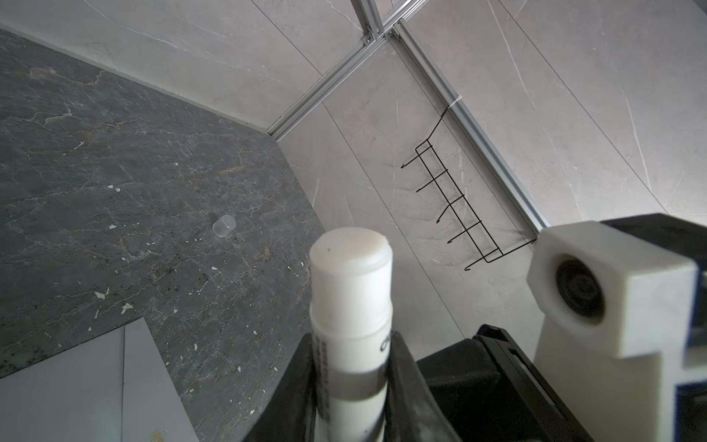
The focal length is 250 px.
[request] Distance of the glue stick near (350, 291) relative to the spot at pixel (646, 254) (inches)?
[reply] 3.2 inches
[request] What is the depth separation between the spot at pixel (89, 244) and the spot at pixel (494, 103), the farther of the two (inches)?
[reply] 14.6 inches
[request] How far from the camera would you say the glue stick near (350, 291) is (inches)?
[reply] 2.5 inches
